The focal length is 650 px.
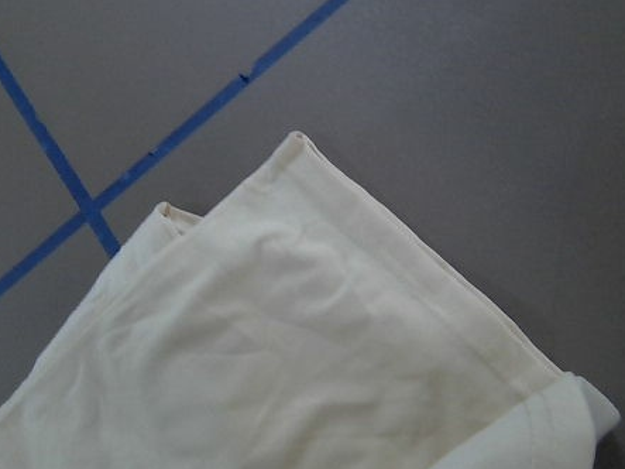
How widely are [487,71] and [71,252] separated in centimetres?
26.9

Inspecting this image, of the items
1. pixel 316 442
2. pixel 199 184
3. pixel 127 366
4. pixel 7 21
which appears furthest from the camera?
pixel 7 21

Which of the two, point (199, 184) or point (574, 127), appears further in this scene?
point (199, 184)

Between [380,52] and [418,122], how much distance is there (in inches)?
2.00

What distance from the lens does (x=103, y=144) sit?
1.375ft

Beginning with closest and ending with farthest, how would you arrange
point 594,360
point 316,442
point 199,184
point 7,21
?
point 594,360 → point 316,442 → point 199,184 → point 7,21

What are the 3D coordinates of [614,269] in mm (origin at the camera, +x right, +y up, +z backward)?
(144, -17, -312)

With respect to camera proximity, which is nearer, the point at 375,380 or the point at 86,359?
the point at 375,380

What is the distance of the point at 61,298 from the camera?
397 mm

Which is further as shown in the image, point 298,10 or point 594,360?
point 298,10

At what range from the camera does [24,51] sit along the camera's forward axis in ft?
1.51

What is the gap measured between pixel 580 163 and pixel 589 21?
8.0 cm

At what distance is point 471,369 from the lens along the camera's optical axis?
316mm

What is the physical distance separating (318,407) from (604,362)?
0.14 metres

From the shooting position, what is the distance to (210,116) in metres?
0.40

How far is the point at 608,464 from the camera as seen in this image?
11.38 inches

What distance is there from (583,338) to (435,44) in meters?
0.18

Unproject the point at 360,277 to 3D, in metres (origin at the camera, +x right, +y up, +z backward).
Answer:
(0.025, -0.023, -0.344)

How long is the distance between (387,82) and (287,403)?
7.33 inches

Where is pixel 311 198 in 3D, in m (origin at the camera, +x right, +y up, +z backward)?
(-0.001, 0.020, -0.364)

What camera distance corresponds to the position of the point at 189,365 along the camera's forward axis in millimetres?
349

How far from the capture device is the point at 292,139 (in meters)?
0.37

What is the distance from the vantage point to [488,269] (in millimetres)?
328
